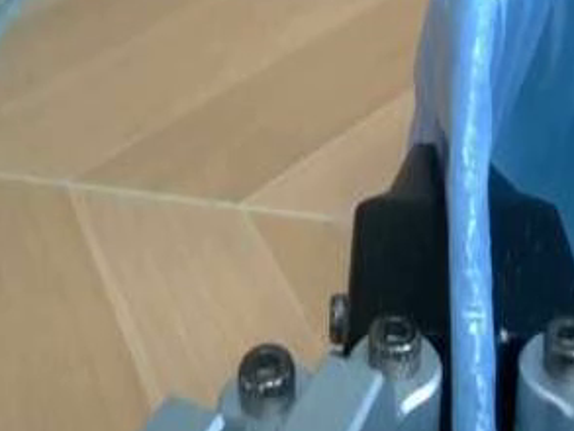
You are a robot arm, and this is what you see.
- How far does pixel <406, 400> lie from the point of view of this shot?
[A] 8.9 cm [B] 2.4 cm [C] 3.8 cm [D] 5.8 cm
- A
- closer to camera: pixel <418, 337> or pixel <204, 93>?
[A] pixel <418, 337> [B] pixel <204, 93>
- A
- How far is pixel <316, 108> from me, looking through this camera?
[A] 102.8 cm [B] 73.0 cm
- B
